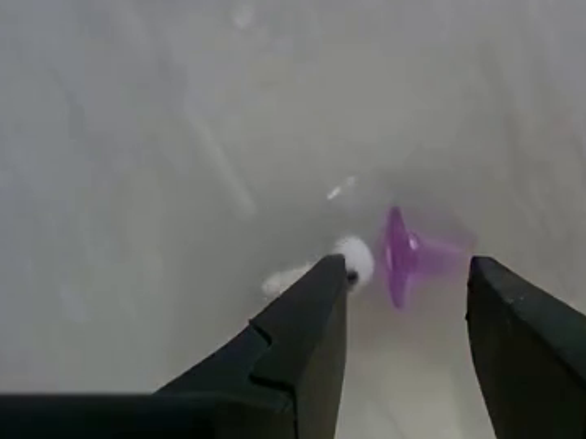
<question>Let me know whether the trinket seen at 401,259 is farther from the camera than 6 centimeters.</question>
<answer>Yes.</answer>
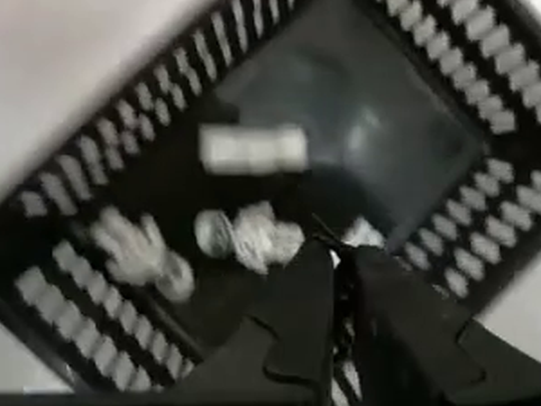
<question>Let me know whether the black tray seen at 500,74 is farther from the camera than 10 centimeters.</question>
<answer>Yes.</answer>
